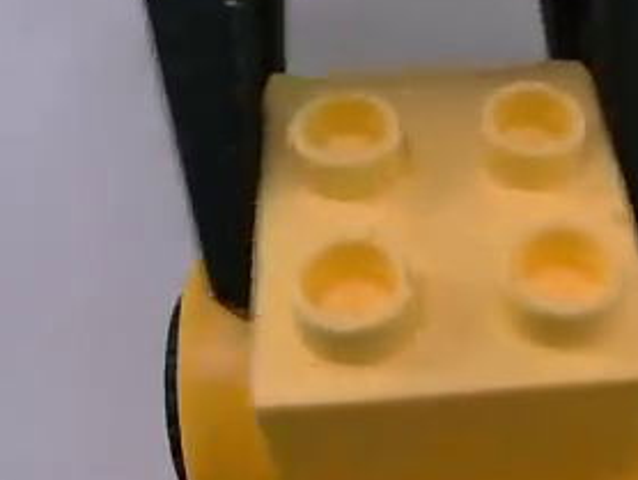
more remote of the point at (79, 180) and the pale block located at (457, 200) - The point at (79, 180)
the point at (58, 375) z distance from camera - 0.136 m
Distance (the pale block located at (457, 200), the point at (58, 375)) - 0.078 m
